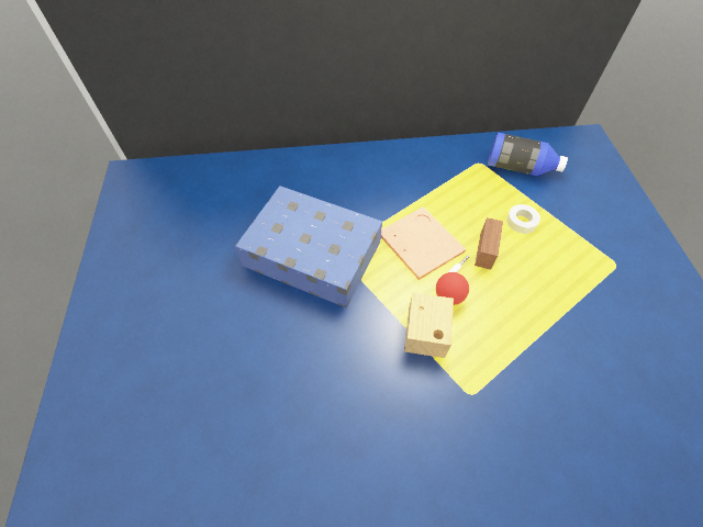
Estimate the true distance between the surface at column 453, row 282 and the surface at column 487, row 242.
119 mm

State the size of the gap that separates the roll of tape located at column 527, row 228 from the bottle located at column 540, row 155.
90 mm

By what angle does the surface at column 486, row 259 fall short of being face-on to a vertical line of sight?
89°

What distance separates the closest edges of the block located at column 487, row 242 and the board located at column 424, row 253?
21 mm

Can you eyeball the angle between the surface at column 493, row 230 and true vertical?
90°

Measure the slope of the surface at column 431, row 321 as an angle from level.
0°

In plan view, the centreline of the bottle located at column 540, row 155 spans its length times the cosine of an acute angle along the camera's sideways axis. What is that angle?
19°

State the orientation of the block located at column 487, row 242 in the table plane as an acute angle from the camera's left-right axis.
73°

